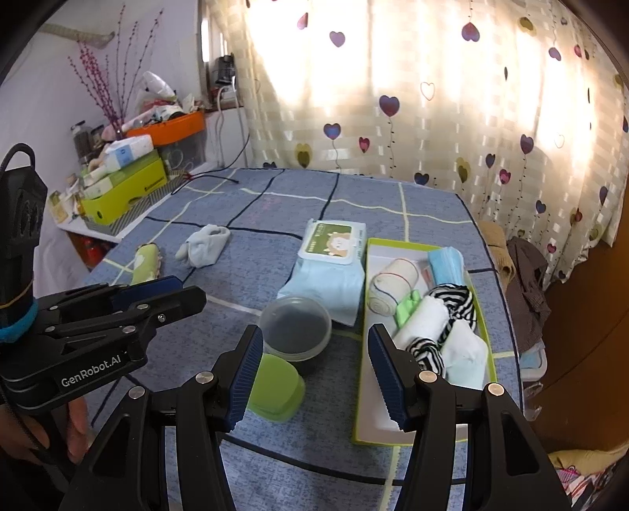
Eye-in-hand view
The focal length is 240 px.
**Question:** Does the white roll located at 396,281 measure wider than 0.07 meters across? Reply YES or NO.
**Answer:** NO.

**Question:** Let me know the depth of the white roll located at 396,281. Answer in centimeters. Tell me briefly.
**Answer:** The white roll located at 396,281 is at a depth of 27.6 centimeters.

